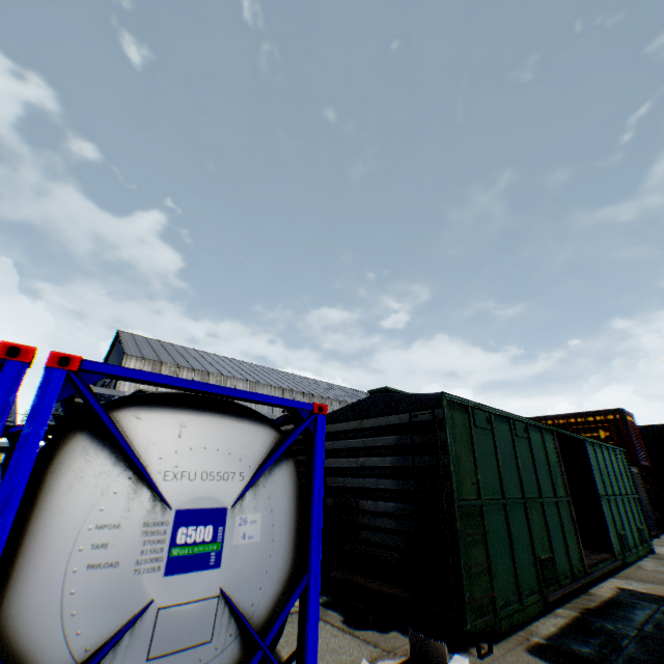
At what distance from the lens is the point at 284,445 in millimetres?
3914

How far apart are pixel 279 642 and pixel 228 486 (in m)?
3.09

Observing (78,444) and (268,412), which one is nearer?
(78,444)

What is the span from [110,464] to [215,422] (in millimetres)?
985

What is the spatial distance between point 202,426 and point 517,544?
19.4 ft

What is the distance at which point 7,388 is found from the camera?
249cm

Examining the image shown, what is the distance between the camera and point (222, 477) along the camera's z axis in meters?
3.35

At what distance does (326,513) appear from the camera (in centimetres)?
692

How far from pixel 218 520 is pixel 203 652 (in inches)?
39.9

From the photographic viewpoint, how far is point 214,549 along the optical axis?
10.1ft

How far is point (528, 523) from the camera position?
631cm

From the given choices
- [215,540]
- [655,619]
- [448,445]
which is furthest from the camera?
[655,619]

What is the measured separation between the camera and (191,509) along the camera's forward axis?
306 centimetres

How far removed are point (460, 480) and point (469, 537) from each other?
0.79 meters

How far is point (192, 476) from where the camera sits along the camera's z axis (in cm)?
317

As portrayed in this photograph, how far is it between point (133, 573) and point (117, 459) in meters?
0.90

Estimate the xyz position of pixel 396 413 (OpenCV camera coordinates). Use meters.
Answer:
(1.24, 1.56, 6.35)

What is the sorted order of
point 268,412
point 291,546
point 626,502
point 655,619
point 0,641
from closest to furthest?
point 0,641 < point 291,546 < point 655,619 < point 626,502 < point 268,412

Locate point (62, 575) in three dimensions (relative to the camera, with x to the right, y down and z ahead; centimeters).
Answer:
(-201, 181, 247)

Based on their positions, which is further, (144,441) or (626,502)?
(626,502)

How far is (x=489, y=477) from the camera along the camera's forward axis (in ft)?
19.4

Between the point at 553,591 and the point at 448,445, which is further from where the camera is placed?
the point at 553,591

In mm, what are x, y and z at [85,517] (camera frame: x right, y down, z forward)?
(-1966, 1477, 2648)
